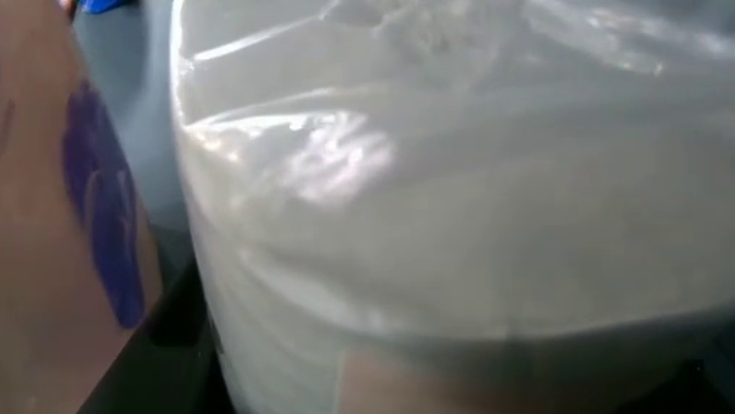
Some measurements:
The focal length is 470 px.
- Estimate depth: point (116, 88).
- About 34.6 cm.
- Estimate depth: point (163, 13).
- About 42.6 cm.
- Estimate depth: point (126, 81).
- About 35.3 cm.
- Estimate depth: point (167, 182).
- About 29.3 cm.
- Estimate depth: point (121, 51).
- About 37.8 cm.
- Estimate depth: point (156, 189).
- About 28.8 cm.
